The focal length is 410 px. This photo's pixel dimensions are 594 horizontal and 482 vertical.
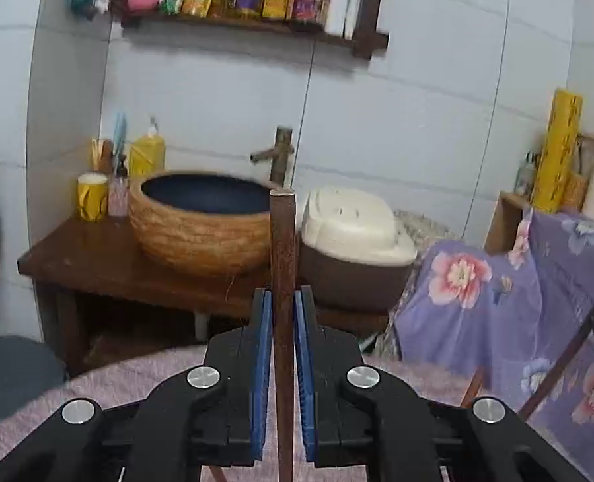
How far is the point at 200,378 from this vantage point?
80mm

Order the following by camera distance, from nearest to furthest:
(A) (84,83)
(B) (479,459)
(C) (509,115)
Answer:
(B) (479,459) < (A) (84,83) < (C) (509,115)

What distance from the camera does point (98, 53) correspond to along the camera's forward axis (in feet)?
3.008

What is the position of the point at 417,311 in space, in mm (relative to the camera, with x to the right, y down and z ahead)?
(245, 147, 799)

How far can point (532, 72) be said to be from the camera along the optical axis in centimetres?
107.7

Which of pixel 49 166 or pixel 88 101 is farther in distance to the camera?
pixel 88 101

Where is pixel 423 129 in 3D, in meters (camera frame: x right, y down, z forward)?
(0.377, -0.323, 1.130)

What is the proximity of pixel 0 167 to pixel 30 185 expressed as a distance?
8.3cm

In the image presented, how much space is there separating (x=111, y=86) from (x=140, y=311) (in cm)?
64.2

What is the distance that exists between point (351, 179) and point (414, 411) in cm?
112.9

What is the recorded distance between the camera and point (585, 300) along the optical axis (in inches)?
30.82

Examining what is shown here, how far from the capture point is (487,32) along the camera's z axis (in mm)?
1023

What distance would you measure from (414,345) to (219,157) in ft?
2.377

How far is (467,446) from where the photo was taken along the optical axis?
6.6 centimetres

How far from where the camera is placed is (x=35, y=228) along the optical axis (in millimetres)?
780

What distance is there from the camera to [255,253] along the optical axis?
81.3 cm

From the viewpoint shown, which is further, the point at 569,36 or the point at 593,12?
the point at 569,36

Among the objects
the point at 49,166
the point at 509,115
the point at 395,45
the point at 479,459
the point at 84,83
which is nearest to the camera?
the point at 479,459

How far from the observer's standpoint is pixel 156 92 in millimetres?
1033

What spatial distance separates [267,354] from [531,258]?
3.648ft

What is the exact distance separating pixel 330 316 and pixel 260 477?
41.0 cm

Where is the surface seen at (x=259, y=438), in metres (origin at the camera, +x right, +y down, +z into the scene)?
(-0.007, 0.038, 0.071)
